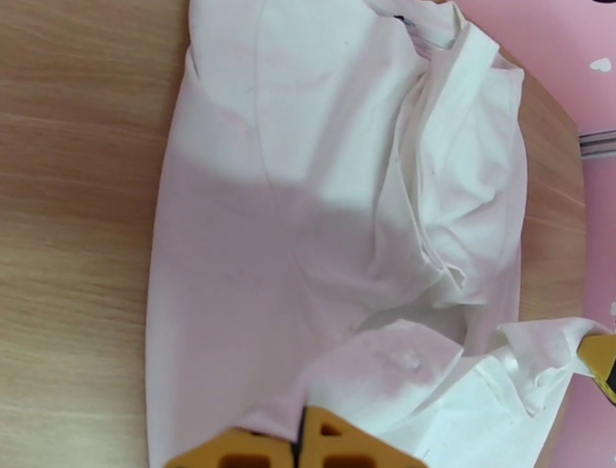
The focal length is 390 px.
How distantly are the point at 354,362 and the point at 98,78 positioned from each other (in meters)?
0.158

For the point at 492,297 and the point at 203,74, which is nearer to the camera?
the point at 203,74

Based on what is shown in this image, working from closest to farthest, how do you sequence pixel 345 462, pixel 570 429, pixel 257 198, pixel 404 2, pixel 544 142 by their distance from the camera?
pixel 345 462 → pixel 257 198 → pixel 404 2 → pixel 544 142 → pixel 570 429

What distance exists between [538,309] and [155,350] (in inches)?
15.45

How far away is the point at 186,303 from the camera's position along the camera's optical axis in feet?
0.539

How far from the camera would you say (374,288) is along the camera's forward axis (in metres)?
0.222

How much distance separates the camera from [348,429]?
0.077m

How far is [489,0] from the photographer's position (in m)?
0.288

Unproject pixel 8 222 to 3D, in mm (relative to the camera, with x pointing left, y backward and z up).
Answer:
(125, -122, 5)

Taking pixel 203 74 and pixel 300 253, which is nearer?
pixel 203 74

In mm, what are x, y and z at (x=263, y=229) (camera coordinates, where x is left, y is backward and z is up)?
(22, -187, 2)

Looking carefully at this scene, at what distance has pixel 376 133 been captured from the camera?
0.217 metres

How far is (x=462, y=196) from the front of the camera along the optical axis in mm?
262

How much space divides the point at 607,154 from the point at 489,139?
1.532ft

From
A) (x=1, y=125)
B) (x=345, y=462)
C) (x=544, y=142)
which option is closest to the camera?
(x=345, y=462)

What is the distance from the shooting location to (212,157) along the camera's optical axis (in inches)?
6.73

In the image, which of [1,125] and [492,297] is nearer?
[1,125]

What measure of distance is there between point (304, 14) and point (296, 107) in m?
0.060

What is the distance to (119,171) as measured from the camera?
150mm

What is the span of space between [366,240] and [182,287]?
0.359 ft

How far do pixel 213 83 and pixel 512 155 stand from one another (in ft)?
0.902

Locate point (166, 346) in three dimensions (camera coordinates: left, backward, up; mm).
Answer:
(63, -158, -51)

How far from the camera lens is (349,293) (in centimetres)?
21.5
